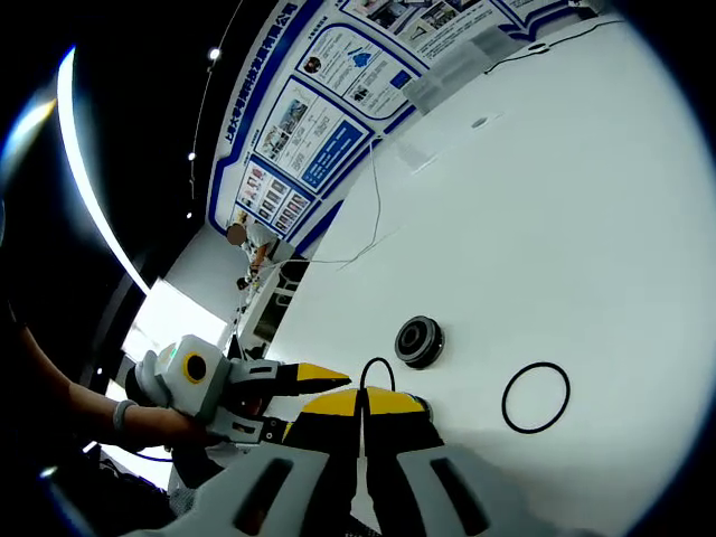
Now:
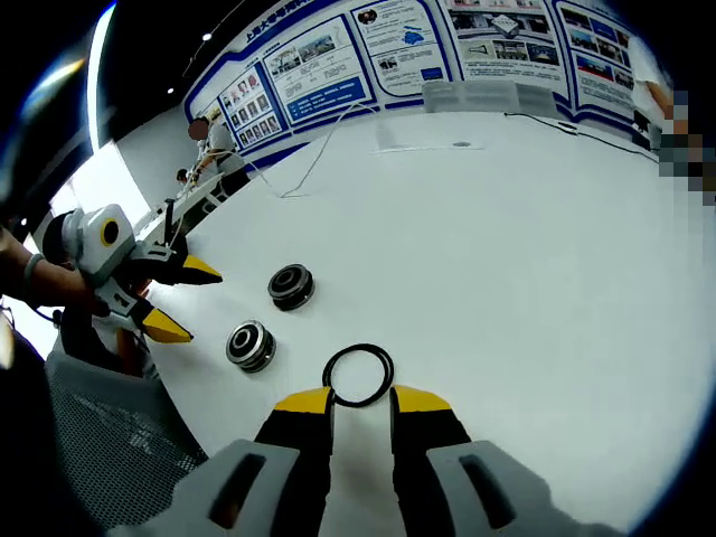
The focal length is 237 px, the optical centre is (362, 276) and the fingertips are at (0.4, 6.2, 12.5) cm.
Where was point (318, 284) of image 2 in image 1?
[446, 327]
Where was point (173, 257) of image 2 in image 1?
[282, 370]
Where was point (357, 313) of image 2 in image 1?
[502, 338]
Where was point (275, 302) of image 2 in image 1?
[410, 364]
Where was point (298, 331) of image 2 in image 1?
[449, 384]
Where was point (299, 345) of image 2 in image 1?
[458, 397]
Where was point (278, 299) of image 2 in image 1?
[412, 360]
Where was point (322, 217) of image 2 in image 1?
[407, 259]
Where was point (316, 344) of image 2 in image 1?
[478, 388]
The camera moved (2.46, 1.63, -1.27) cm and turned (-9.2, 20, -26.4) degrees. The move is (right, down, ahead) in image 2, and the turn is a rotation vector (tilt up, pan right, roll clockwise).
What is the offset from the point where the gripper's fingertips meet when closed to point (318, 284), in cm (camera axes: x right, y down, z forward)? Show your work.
Same point in image 1: (446, 327)
Lens distortion: too large to triangulate
Depth ~ 21.9 cm
Right of the camera = (x - centre x) * depth / focal length = (318 - 362) * 21.9 / 237 = -4.1 cm
Down from the camera = (y - centre y) * depth / focal length = (284 - 276) * 21.9 / 237 = 0.7 cm
From the fingertips = (right, down, depth) - fingertips = (-4.1, 0.7, 21.9) - (0.4, 6.2, 12.5) = (-4.5, -5.5, 9.4) cm
Is that point where the fingertips would close? no
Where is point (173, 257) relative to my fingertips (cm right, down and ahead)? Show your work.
Same point in image 1: (282, 370)
Lens distortion: too large to triangulate
Depth ~ 20.0 cm
Right of the camera ~ -20.7 cm
Down from the camera ~ -2.0 cm
From the fingertips = (right, down, depth) - fingertips = (-20.7, -2.0, 20.0) - (0.4, 6.2, 12.5) = (-21.1, -8.2, 7.5) cm
Is that point where the fingertips would close? no
